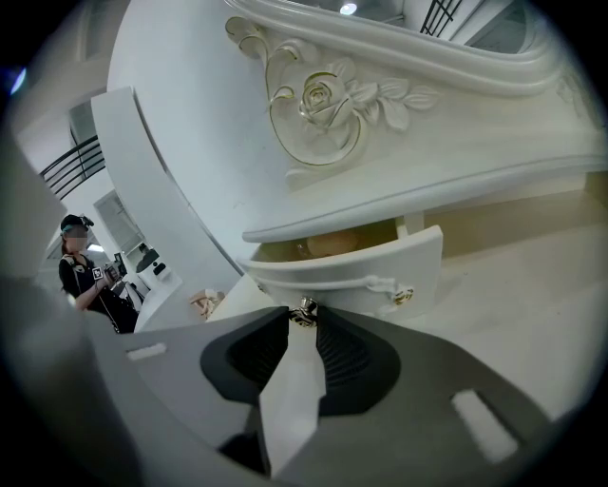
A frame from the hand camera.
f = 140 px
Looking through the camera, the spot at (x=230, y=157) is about 12.8 in away.
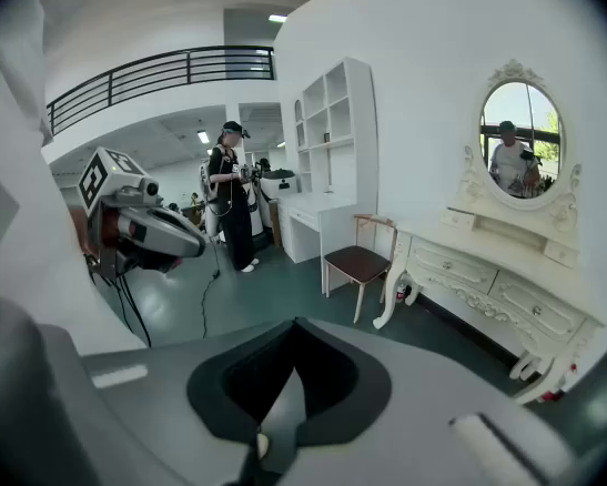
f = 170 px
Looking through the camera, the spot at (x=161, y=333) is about 43.4 in away.
